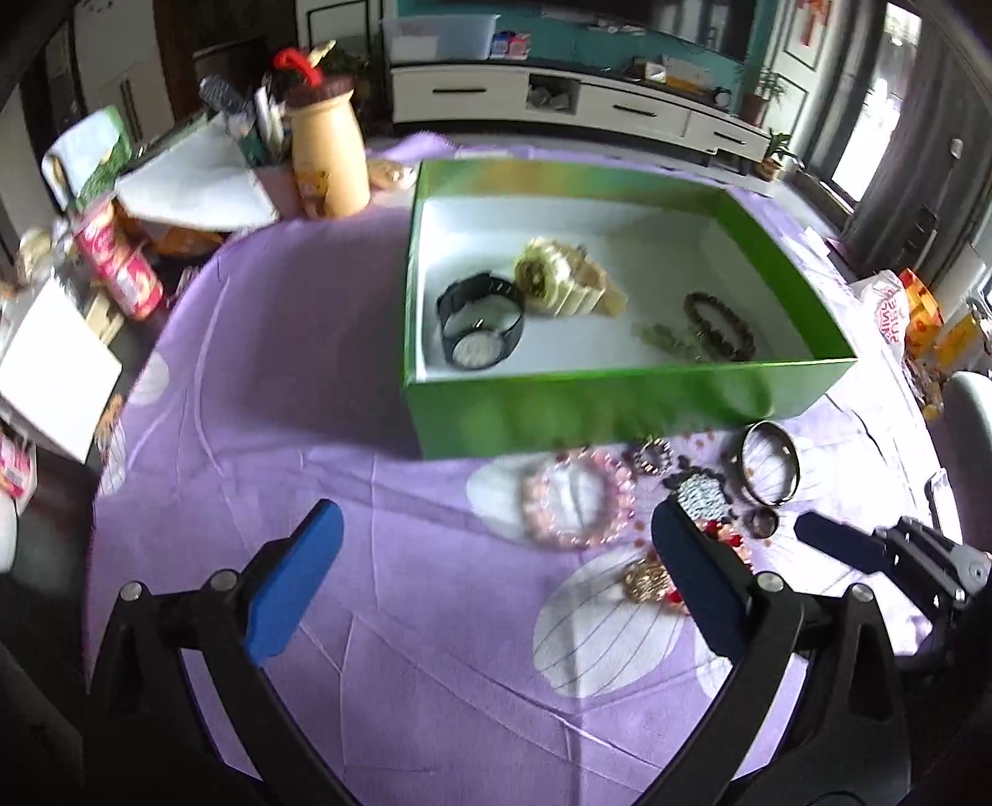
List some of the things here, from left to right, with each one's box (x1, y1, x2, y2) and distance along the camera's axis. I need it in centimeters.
1. yellow jar: [286, 76, 370, 219]; 26.6 cm
2. white TV cabinet: [391, 61, 770, 162]; 129.8 cm
3. green box: [403, 159, 856, 459]; 14.5 cm
4. black wristwatch: [437, 273, 525, 370]; 21.5 cm
5. pink bead bracelet: [523, 448, 634, 549]; 18.7 cm
6. small bead ring: [631, 438, 674, 476]; 20.4 cm
7. dark bead bracelet: [684, 291, 756, 362]; 25.5 cm
8. silver bangle: [732, 420, 800, 509]; 21.4 cm

